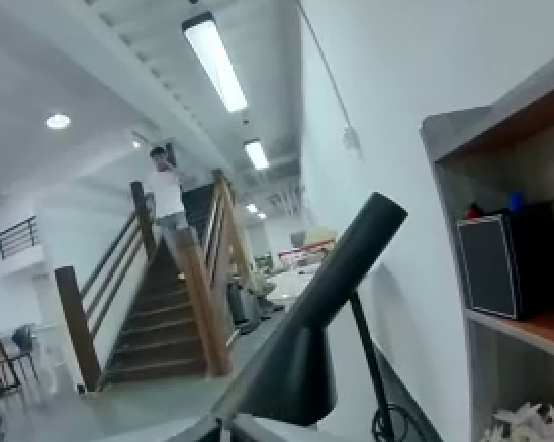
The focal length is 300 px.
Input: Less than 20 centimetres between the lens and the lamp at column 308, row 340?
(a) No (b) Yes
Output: a
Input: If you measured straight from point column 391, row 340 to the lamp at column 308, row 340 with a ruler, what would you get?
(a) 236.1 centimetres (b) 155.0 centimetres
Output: b
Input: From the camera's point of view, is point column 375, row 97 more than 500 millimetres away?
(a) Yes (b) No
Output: a
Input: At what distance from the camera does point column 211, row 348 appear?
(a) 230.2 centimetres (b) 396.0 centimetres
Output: a
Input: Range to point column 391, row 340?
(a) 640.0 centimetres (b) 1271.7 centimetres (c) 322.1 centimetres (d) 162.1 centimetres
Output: d
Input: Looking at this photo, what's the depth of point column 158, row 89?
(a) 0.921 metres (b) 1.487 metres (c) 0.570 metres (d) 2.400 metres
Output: d
